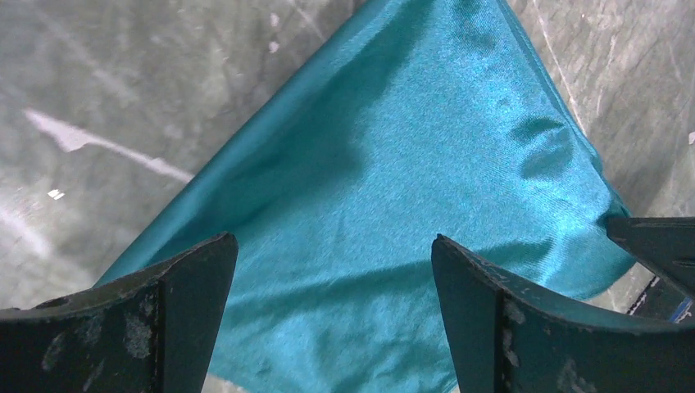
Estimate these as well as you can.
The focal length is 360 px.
Q1. Operator check: the cloth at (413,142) left or right of TCP? Answer in a sentence.
A1. I'm going with right.

Q2. How far must you still advance to be level with the cloth? In cm, please. Tell me briefly.
A2. Around 6 centimeters forward.

